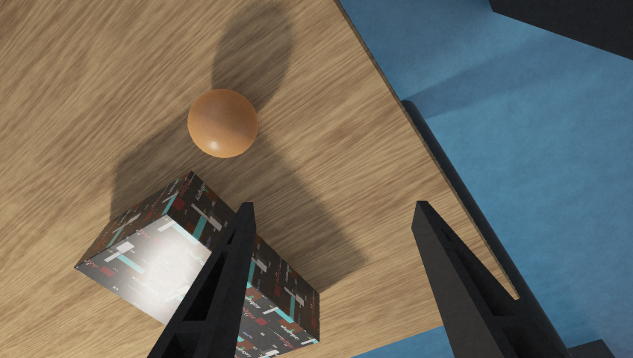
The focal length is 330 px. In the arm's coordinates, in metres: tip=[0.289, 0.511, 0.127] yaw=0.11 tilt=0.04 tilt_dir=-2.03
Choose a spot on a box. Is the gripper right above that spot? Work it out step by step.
Box: pixel (175, 251)
Spot straight below the gripper: (328, 117)
Error right in the picture: about -0.108 m
Error up in the picture: about -0.081 m
Picture right, in the arm's axes = (cos(yaw), sin(yaw)) = (cos(0.11), sin(0.11)) = (0.994, 0.110)
Picture up, in the arm's axes = (-sin(yaw), cos(yaw)) = (-0.110, 0.994)
Move = error right * picture right + error up * picture up = -0.108 * (0.994, 0.110) + (-0.081) * (-0.110, 0.994) = (-0.098, -0.092) m
Target = tip + move = (0.289, 0.511) + (-0.098, -0.092) = (0.191, 0.419) m
Length of the move = sqrt((-0.098)^2 + (-0.092)^2) = 0.134 m
Lined up (within 0.02 m)? 0.134 >= 0.02, so no
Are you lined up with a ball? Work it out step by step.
Ball: pixel (222, 123)
Spot straight below the gripper: (328, 117)
Error right in the picture: about -0.062 m
Error up in the picture: about 0.014 m
Picture right, in the arm's axes = (cos(yaw), sin(yaw)) = (cos(0.11), sin(0.11)) = (0.994, 0.110)
Picture up, in the arm's axes = (-sin(yaw), cos(yaw)) = (-0.110, 0.994)
Move = error right * picture right + error up * picture up = -0.062 * (0.994, 0.110) + 0.014 * (-0.110, 0.994) = (-0.063, 0.007) m
Target = tip + move = (0.289, 0.511) + (-0.063, 0.007) = (0.226, 0.518) m
Length of the move = sqrt((-0.063)^2 + 0.007^2) = 0.063 m
Lined up (within 0.02 m)? 0.063 >= 0.02, so no
